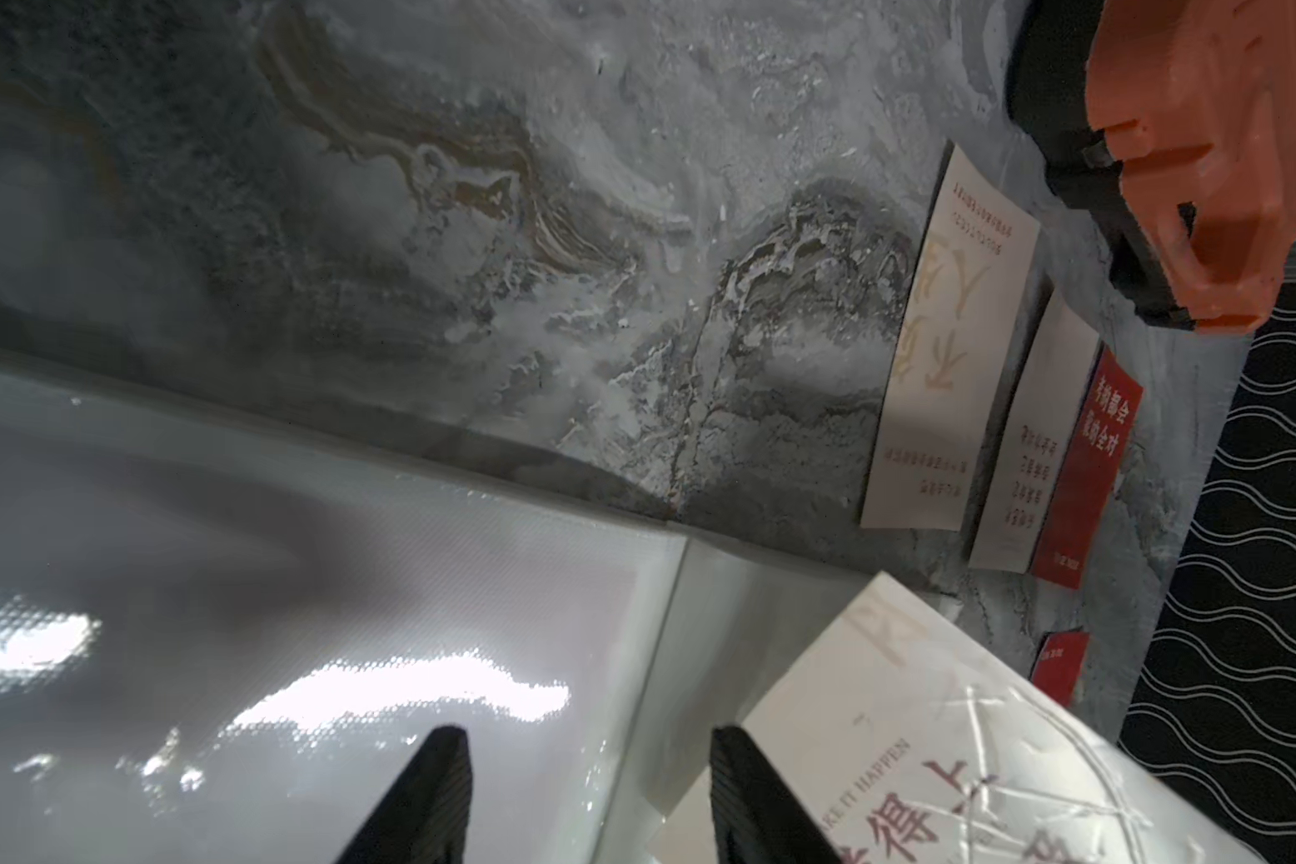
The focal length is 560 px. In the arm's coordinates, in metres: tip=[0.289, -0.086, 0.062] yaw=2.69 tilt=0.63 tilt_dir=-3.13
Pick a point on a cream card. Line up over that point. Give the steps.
Cream card: pixel (982, 236)
Where the gripper would land: (493, 643)
Error right in the image ~ 0.235 m
Error up in the image ~ 0.104 m
Image right, in the arm's axes = (cos(yaw), sin(yaw)) = (cos(2.69), sin(2.69)) = (-0.900, 0.436)
Image up, in the arm's axes = (-sin(yaw), cos(yaw)) = (-0.436, -0.900)
Move = error right * image right + error up * image up = 0.235 * (-0.900, 0.436) + 0.104 * (-0.436, -0.900) = (-0.257, 0.009) m
Goal = tip + move = (0.289, -0.086) + (-0.257, 0.009) = (0.032, -0.077) m
Length of the move = sqrt((-0.257)**2 + 0.009**2) = 0.257 m
Lined up already (within 0.02 m)? 0.257 >= 0.02, so no
